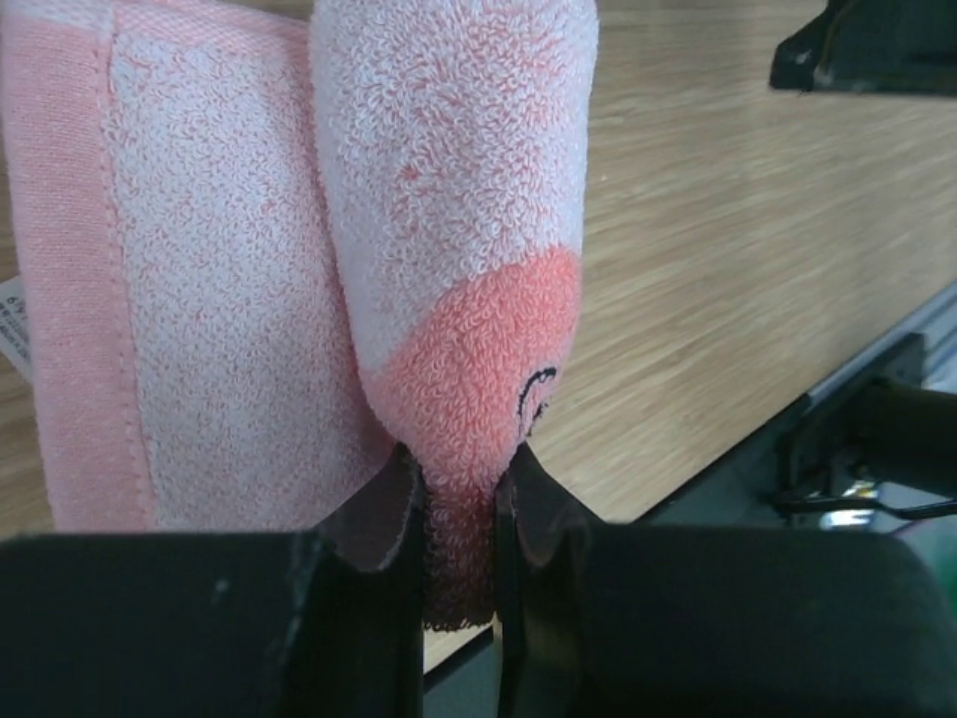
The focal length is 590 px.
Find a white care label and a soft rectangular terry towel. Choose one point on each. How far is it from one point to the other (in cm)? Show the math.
White care label: at (15, 337), depth ≈ 11.9 cm
Soft rectangular terry towel: at (296, 232), depth ≈ 12.3 cm
Gap in the image plane ≈ 6.1 cm
Depth gap = 12.3 - 11.9 = 0.4 cm
Distance = √(gap in the image plane² + depth gap²) = √(6.1² + 0.4²) = 6.1 cm
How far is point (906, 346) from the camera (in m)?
0.424
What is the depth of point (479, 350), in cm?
10.5
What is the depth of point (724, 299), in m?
0.278
